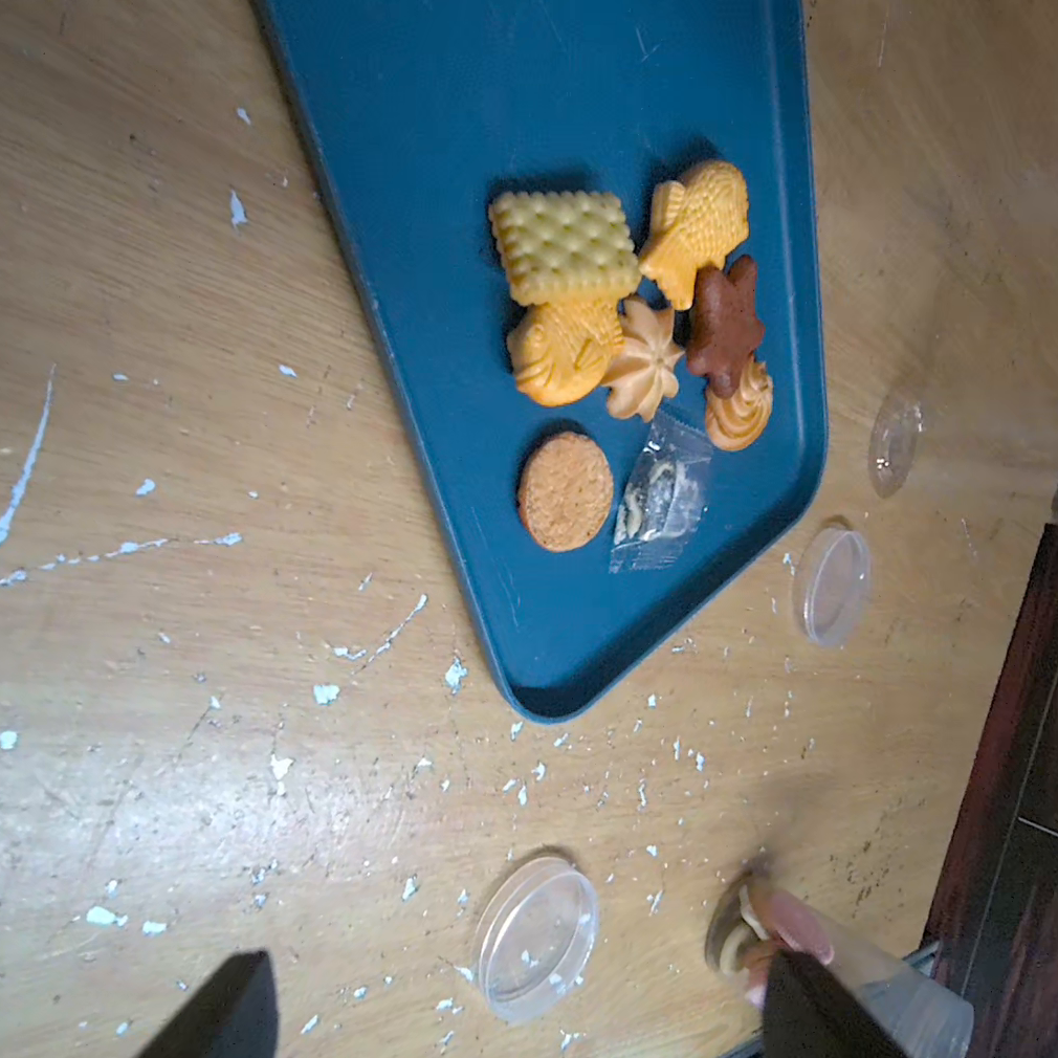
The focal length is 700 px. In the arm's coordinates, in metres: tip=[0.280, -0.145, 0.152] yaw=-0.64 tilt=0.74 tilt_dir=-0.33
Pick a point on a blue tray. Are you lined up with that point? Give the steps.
Blue tray: at (493, 73)
Spot straight below the gripper: (178, 678)
Offset right in the picture ≈ 0.108 m
Offset up in the picture ≈ 0.161 m
Picture right, in the arm's axes = (cos(yaw), sin(yaw)) = (cos(-0.64), sin(-0.64)) = (0.802, -0.597)
Picture up, in the arm's axes = (-sin(yaw), cos(yaw)) = (0.597, 0.802)
Move = offset right × picture right + offset up × picture up = 0.108 × (0.802, -0.597) + 0.161 × (0.597, 0.802) = (0.183, 0.065) m
Goal = tip + move = (0.280, -0.145) + (0.183, 0.065) = (0.463, -0.080) m
Distance to move = √(0.183² + 0.065²) = 0.194 m
Lined up (within 0.02 m)? 0.194 ≥ 0.02, so no
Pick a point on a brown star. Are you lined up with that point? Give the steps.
Brown star: at (724, 344)
Spot straight below the gripper: (178, 678)
Offset right in the picture ≈ 0.211 m
Offset up in the picture ≈ 0.090 m
Picture right, in the arm's axes = (cos(yaw), sin(yaw)) = (cos(-0.64), sin(-0.64)) = (0.802, -0.597)
Picture up, in the arm's axes = (-sin(yaw), cos(yaw)) = (0.597, 0.802)
Move = offset right × picture right + offset up × picture up = 0.211 × (0.802, -0.597) + 0.090 × (0.597, 0.802) = (0.223, -0.054) m
Goal = tip + move = (0.280, -0.145) + (0.223, -0.054) = (0.503, -0.199) m
Distance to move = √(0.223² + (-0.054)²) = 0.229 m
Lined up (within 0.02 m)? 0.229 ≥ 0.02, so no
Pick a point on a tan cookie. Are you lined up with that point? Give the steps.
Tan cookie: at (563, 484)
Spot straight below the gripper: (178, 678)
Offset right in the picture ≈ 0.136 m
Offset up in the picture ≈ 0.042 m
Picture right, in the arm's axes = (cos(yaw), sin(yaw)) = (cos(-0.64), sin(-0.64)) = (0.802, -0.597)
Picture up, in the arm's axes = (-sin(yaw), cos(yaw)) = (0.597, 0.802)
Move = offset right × picture right + offset up × picture up = 0.136 × (0.802, -0.597) + 0.042 × (0.597, 0.802) = (0.134, -0.048) m
Goal = tip + move = (0.280, -0.145) + (0.134, -0.048) = (0.414, -0.193) m
Distance to move = √(0.134² + (-0.048)²) = 0.142 m
Lined up (within 0.02 m)? 0.142 ≥ 0.02, so no
